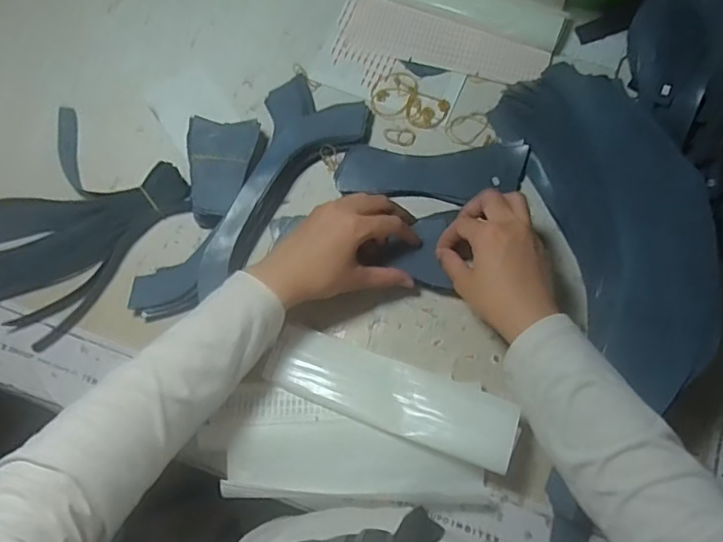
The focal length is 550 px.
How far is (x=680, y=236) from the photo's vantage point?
0.394 meters

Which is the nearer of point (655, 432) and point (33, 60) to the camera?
point (655, 432)

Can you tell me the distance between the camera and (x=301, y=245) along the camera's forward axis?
1.382 feet

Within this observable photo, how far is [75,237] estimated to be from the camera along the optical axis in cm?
50.4

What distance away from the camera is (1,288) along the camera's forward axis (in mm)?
505

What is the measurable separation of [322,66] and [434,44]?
0.374 feet

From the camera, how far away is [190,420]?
0.380 meters

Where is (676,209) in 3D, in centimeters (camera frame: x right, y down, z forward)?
(23.2, -4.5, 39.9)

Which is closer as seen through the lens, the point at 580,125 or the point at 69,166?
the point at 580,125

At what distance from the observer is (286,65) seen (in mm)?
562

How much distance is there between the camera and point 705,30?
407mm

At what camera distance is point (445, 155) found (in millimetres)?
517

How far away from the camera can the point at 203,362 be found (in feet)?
1.231

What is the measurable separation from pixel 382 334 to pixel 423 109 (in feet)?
0.736

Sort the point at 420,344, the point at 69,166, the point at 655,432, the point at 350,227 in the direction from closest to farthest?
the point at 655,432 → the point at 350,227 → the point at 420,344 → the point at 69,166

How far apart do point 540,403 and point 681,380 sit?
101 millimetres

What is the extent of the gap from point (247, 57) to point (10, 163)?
0.246 meters

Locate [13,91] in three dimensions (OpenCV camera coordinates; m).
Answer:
(-0.339, -0.175, 0.550)

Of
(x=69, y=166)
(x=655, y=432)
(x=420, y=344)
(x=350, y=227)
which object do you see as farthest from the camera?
(x=69, y=166)

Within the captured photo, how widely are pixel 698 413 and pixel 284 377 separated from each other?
0.345 m

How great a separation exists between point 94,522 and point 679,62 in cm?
52.0

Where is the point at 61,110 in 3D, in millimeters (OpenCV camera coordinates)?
(-292, -157, 548)

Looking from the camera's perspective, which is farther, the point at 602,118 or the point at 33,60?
the point at 33,60
